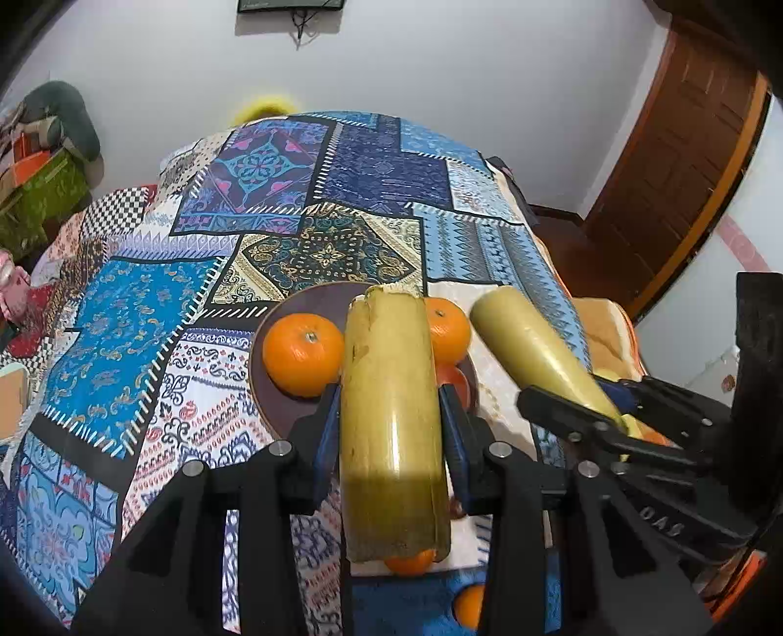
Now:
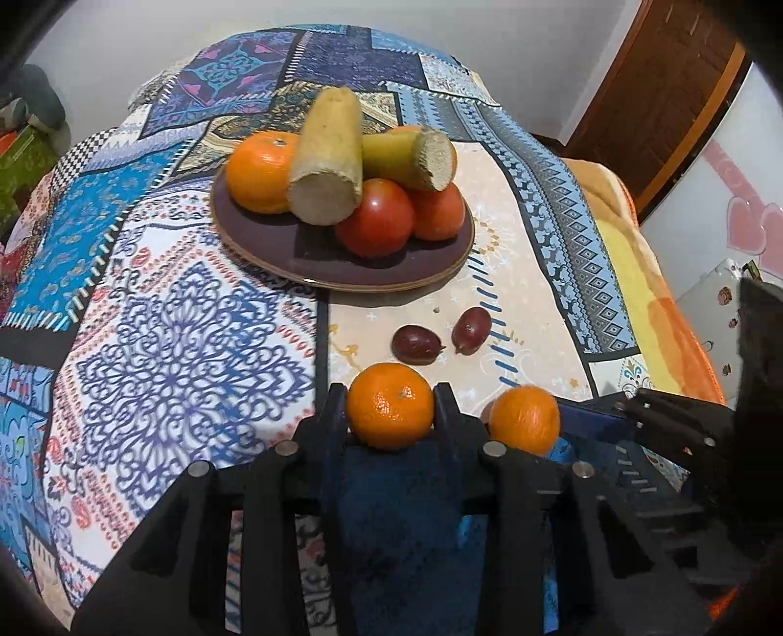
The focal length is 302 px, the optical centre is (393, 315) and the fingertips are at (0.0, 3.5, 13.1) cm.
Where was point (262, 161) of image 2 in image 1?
[299, 361]
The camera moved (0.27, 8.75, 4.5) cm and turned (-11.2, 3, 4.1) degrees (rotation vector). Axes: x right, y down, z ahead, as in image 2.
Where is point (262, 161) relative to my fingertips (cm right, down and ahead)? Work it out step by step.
Same point in image 1: (299, 361)
Lens distortion: too large to triangulate
Estimated depth ≈ 14.8 cm
Right of the camera ≈ -7.6 cm
Down from the camera ≈ -9.0 cm
From the fingertips = (right, down, depth) − fingertips = (-7.6, -9.0, 14.8) − (0.0, 3.5, 13.1) = (-7.6, -12.5, 1.7) cm
Is that point where the fingertips would close? no
